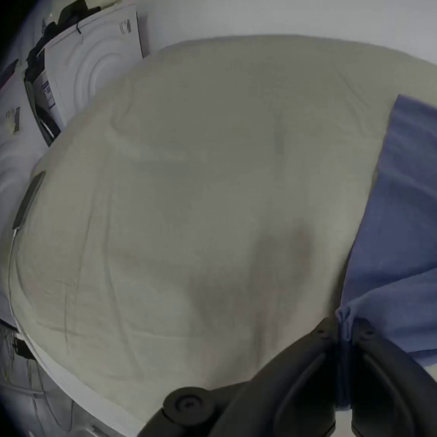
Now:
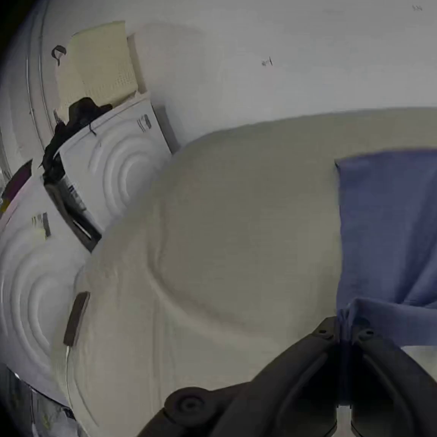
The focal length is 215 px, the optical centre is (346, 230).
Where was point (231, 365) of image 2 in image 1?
[163, 175]
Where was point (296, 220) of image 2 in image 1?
[254, 86]
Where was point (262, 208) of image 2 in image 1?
[226, 80]
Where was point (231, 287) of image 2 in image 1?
[183, 123]
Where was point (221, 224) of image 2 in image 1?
[185, 90]
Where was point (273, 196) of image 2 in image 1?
[238, 74]
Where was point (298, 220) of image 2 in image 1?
[256, 86]
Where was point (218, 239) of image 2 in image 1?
[179, 98]
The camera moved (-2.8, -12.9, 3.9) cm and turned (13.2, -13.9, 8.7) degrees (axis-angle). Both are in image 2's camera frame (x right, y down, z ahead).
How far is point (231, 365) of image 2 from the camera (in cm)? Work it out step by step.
Same point in image 1: (163, 175)
Lens distortion: too large to triangulate
Depth ~ 17.7 cm
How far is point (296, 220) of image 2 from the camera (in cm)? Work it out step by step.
Same point in image 1: (254, 86)
Lens distortion: too large to triangulate
Depth ~ 32.5 cm
